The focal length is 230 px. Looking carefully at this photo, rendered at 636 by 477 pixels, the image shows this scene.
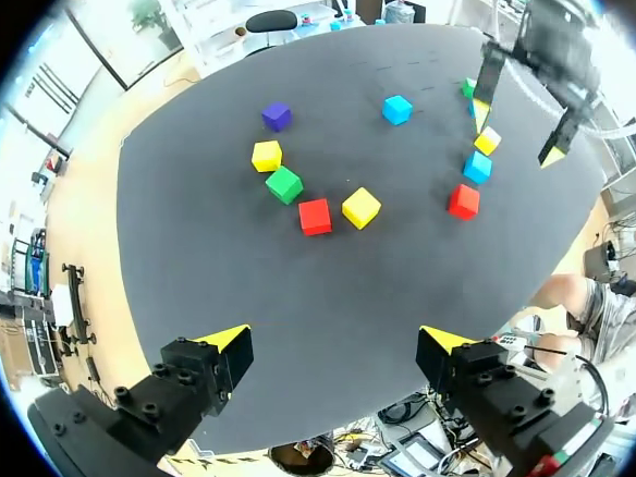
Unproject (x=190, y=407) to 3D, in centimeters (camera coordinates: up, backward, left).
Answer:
(-5.1, -4.8, 4.1)

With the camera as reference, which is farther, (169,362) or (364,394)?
(364,394)

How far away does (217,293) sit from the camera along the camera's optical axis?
0.861 ft

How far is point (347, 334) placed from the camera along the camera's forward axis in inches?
9.29

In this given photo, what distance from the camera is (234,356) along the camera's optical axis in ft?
0.291

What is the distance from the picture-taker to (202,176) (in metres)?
0.308

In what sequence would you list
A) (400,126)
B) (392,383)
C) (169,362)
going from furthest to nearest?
(400,126) → (392,383) → (169,362)

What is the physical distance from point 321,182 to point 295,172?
38 millimetres

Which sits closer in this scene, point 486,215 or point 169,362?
point 169,362

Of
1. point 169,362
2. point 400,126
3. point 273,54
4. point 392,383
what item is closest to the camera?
point 169,362

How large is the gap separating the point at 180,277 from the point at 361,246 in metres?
0.245

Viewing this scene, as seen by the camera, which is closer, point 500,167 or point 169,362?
point 169,362

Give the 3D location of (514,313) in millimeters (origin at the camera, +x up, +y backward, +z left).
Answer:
(-101, -214, -266)

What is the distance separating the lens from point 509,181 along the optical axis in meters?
0.260

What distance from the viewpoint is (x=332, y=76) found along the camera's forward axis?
33.8cm

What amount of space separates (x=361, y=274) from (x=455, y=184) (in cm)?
18.1

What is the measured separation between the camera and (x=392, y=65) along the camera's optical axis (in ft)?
1.112

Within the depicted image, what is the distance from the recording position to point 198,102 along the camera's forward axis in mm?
361

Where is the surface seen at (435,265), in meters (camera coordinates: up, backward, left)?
(-0.031, -0.244, -0.137)

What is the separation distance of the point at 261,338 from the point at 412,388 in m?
0.188

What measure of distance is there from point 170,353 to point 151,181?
0.385m

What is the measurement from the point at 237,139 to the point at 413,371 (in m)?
0.400

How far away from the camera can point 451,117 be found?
0.297 meters
